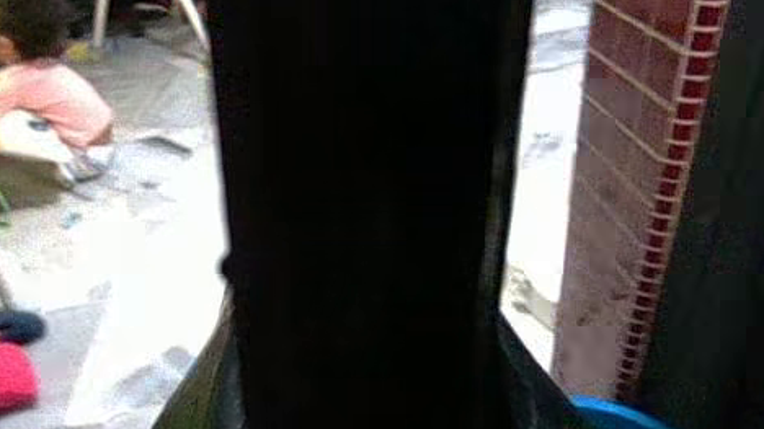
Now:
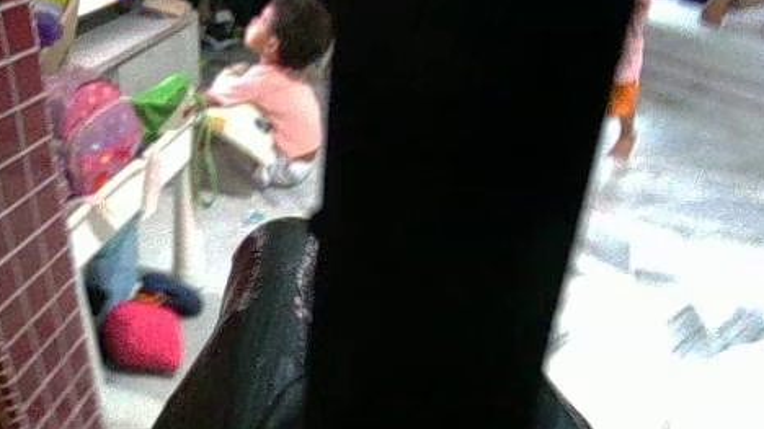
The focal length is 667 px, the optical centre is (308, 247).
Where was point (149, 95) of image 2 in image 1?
out of view
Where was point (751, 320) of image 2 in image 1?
[548, 138]
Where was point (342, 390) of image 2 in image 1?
on the gripper
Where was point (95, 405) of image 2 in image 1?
out of view
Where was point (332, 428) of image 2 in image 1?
on the gripper
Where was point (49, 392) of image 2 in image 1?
out of view
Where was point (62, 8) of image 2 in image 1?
out of view
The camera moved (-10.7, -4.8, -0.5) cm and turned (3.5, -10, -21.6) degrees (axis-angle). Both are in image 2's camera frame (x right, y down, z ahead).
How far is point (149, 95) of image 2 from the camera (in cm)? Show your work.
Match in image 1: out of view, so can't triangulate
Depth by eye ≈ 115.5 cm
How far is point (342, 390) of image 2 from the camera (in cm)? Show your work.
Match in image 1: it moves with the camera, so can't triangulate
Depth by eye ≈ 6.1 cm
